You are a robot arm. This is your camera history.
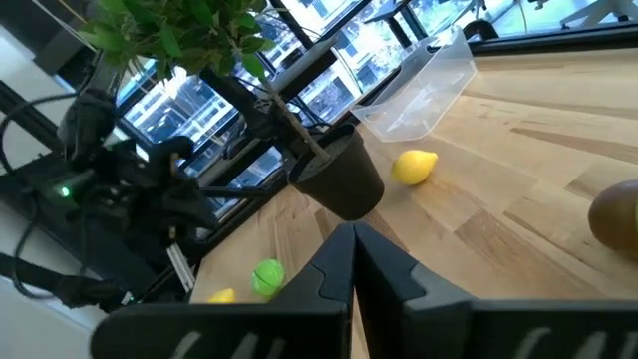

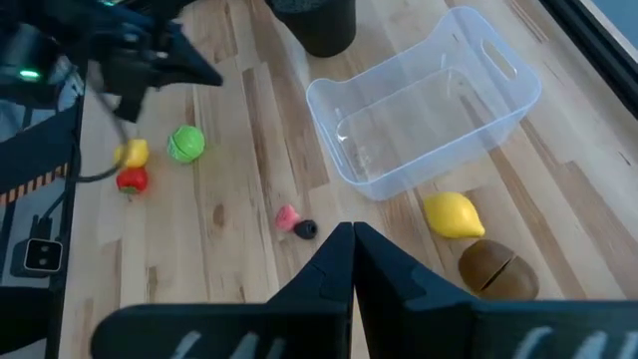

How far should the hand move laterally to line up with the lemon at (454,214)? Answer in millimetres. 112 millimeters to the right
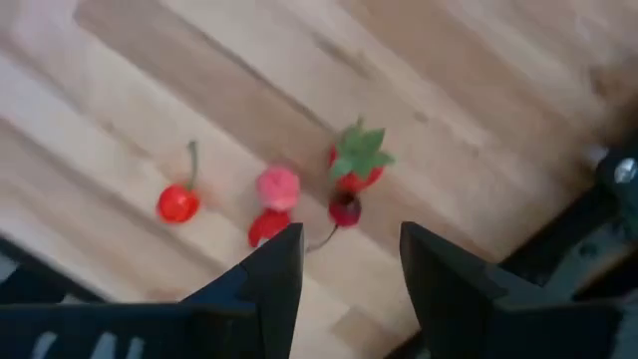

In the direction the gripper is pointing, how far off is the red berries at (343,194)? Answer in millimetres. 99 millimeters
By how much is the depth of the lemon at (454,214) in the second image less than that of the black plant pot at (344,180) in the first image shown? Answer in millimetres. 116 millimeters
